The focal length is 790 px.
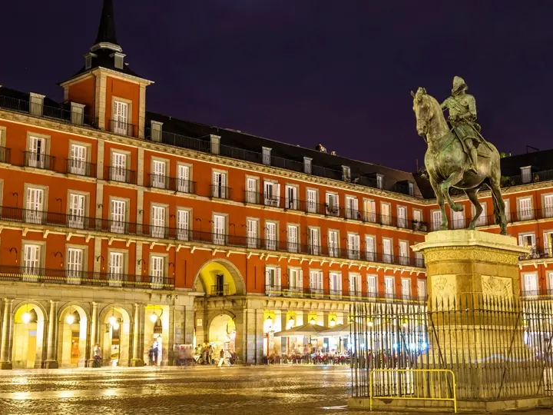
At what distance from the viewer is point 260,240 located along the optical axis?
176 ft

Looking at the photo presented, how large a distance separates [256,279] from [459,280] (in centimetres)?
3959

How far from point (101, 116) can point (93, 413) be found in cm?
3544

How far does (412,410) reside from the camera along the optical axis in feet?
41.1

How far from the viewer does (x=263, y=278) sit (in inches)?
2098

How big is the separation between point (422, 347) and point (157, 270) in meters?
35.3

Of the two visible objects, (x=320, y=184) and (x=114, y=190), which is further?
(x=320, y=184)

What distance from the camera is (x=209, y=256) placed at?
5052 cm

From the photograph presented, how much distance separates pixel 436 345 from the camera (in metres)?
13.8

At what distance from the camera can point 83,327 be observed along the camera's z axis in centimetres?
4401

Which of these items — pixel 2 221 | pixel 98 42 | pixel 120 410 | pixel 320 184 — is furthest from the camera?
pixel 320 184

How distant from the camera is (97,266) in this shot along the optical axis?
44.9 m

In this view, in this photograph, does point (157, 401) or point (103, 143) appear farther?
point (103, 143)

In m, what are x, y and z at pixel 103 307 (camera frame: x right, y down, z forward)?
(-9.60, 5.56, 44.44)

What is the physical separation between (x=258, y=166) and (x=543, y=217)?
22430 millimetres

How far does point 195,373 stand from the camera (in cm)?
3372

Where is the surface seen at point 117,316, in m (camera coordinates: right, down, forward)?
(-9.70, 6.66, 49.01)

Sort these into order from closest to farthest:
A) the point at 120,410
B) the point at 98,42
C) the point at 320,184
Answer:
the point at 120,410, the point at 98,42, the point at 320,184

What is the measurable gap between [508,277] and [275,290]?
39.8 metres

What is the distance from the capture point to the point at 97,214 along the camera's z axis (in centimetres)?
4540

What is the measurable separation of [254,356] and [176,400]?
35692 millimetres

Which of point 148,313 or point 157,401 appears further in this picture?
point 148,313

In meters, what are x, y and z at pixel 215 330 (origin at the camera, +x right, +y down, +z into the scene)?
(-4.20, 8.49, 54.83)
